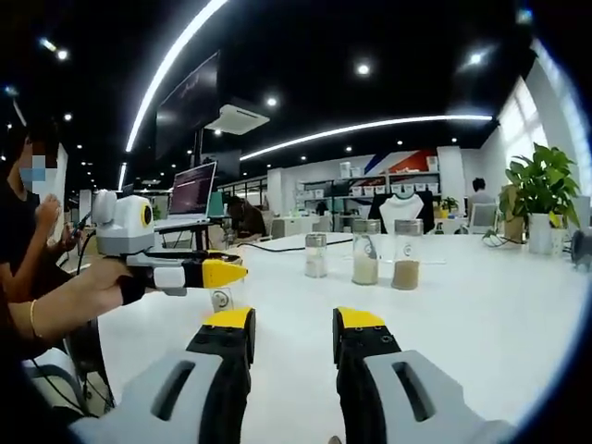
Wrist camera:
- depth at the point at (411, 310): 0.22 m.
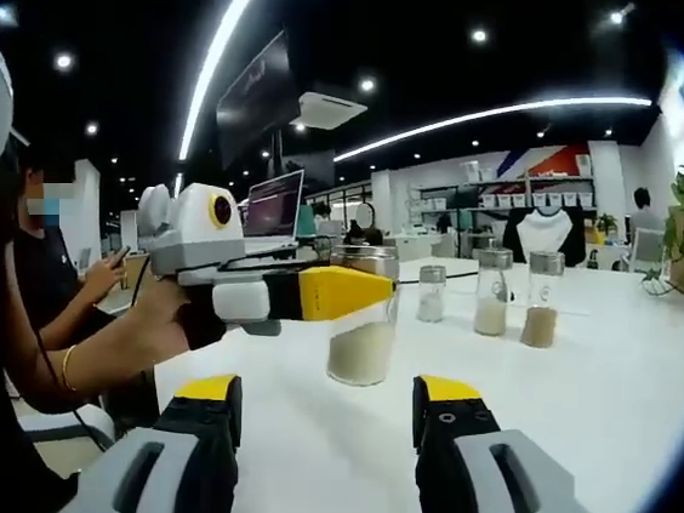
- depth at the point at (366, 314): 0.14 m.
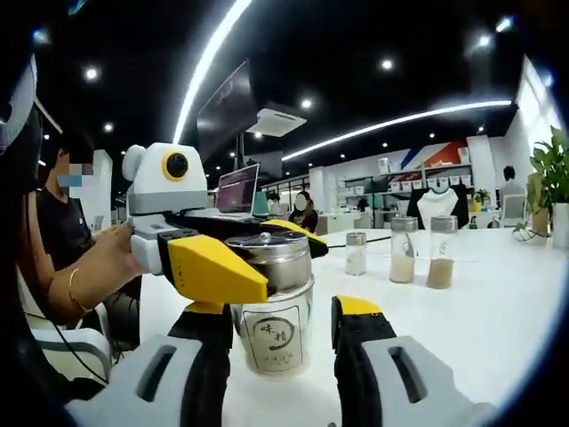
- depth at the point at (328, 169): 5.80 m.
